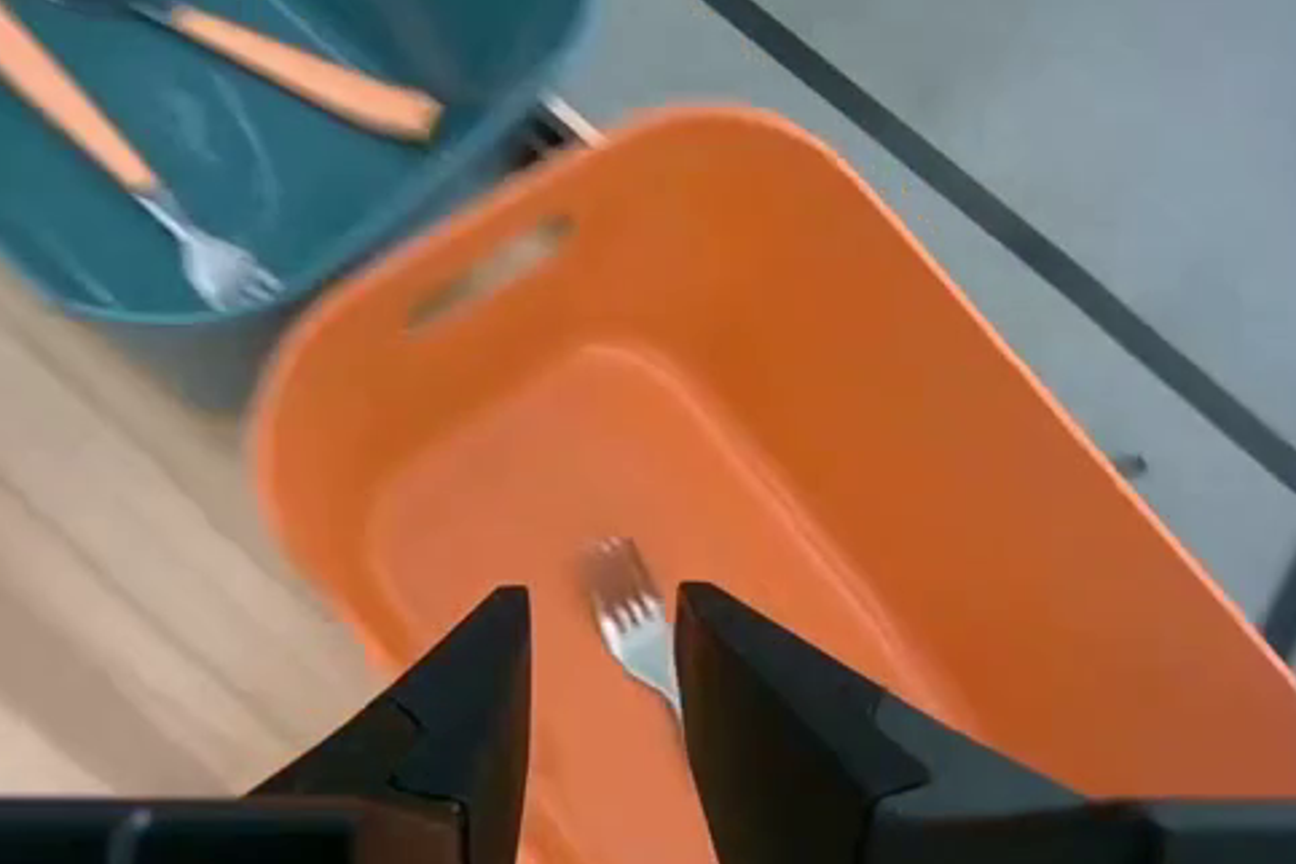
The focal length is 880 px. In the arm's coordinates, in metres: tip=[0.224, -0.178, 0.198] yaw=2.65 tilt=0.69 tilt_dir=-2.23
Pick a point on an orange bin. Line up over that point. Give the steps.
Orange bin: at (672, 358)
Going straight down, the gripper lands at: (478, 702)
Error right in the image: about 0.073 m
Error up in the image: about 0.131 m
Image right, in the arm's axes = (cos(yaw), sin(yaw)) = (cos(2.65), sin(2.65)) = (-0.882, 0.472)
Image up, in the arm's axes = (-sin(yaw), cos(yaw)) = (-0.472, -0.882)
Move = error right * image right + error up * image up = 0.073 * (-0.882, 0.472) + 0.131 * (-0.472, -0.882) = (-0.126, -0.081) m
Target = tip + move = (0.224, -0.178) + (-0.126, -0.081) = (0.098, -0.259) m
Length of the move = sqrt((-0.126)^2 + (-0.081)^2) = 0.150 m
Lined up already (within 0.02 m)? 0.150 >= 0.02, so no
